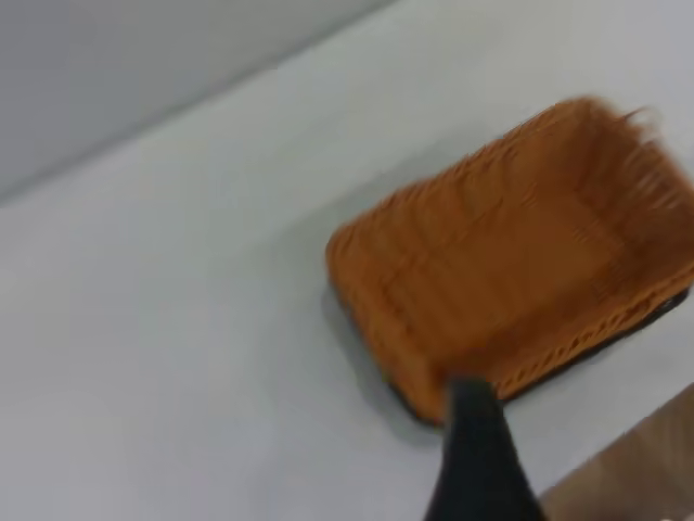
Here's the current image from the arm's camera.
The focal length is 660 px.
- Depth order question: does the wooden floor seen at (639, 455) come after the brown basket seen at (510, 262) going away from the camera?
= yep
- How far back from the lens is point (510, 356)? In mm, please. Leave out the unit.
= 650
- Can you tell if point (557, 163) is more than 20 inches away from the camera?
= yep
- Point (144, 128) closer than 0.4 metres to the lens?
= nope
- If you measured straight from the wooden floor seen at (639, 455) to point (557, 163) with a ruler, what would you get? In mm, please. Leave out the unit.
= 1028
